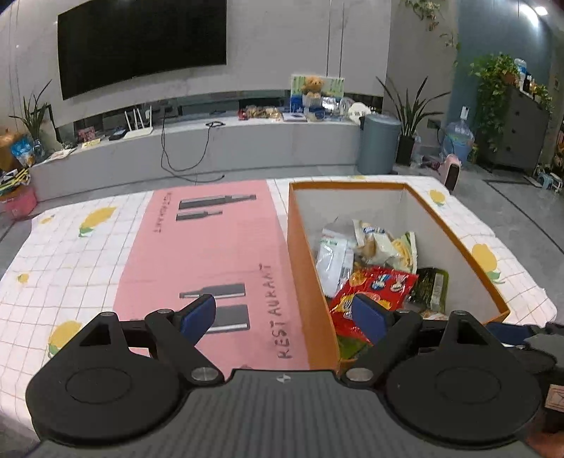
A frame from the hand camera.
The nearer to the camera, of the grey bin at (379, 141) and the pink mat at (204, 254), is the pink mat.
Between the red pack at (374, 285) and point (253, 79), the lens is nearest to the red pack at (374, 285).
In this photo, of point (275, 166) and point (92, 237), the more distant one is point (275, 166).
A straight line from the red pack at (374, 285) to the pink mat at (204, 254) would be 0.28 m long.
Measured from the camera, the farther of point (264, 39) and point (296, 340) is point (264, 39).
